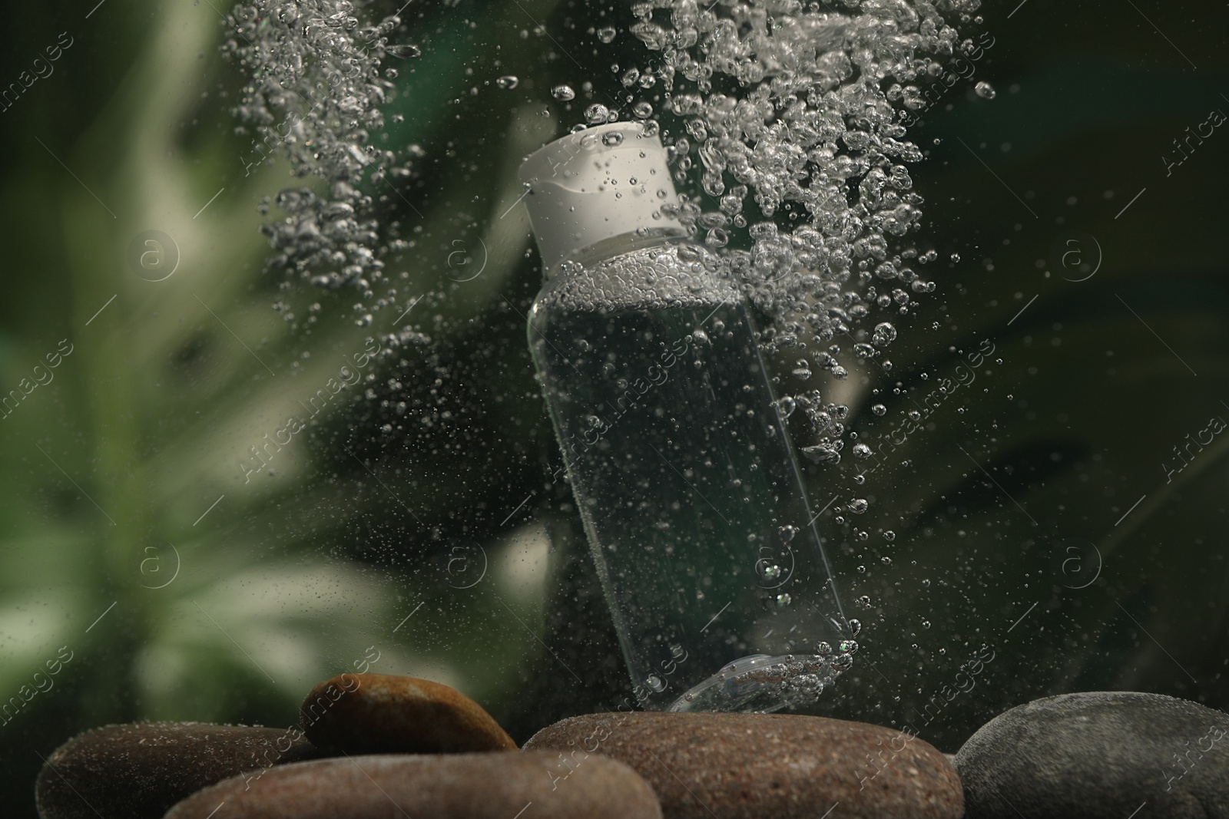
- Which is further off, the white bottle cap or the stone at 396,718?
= white bottle cap
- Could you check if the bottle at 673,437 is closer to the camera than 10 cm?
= no
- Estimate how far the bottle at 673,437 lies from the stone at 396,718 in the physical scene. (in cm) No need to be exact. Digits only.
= 10
